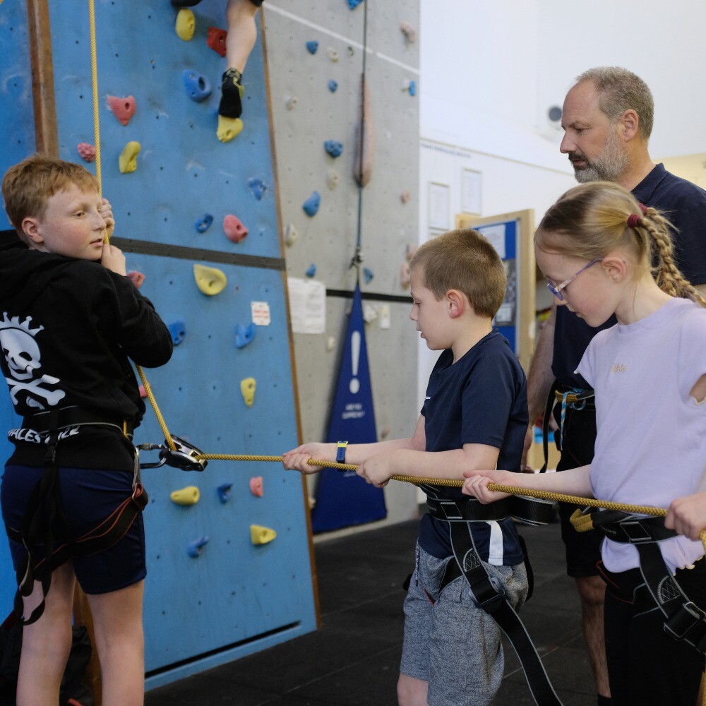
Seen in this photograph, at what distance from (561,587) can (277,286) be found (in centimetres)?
191

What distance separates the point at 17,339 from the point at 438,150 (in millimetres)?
4376

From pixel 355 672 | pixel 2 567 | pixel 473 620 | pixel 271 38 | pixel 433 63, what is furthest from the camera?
pixel 433 63

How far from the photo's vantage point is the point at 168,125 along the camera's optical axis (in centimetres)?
259

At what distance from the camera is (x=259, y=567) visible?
277 cm

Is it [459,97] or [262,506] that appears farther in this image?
[459,97]

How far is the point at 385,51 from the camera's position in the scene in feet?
15.8

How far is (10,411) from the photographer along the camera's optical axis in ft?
7.19

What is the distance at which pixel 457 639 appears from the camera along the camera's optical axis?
1.48 metres

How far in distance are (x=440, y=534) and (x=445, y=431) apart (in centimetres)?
20

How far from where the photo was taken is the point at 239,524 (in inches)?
107

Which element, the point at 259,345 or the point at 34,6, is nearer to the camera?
the point at 34,6

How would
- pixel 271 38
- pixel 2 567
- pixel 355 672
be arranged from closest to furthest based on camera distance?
pixel 2 567 → pixel 355 672 → pixel 271 38

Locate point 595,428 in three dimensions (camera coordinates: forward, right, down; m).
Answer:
(1.83, 0.55, 0.17)

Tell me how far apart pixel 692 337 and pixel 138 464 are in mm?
1093

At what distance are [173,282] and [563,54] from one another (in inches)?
225

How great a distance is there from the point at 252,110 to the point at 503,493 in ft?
6.36

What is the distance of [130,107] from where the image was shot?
8.09ft

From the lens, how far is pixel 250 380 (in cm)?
279

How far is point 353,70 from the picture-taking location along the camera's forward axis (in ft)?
15.0

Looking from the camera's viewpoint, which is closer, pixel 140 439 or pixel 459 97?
pixel 140 439

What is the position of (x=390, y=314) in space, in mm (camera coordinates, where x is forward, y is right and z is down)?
(4895, 225, -234)

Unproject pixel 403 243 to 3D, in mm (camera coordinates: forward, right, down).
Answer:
(4996, 313, -682)
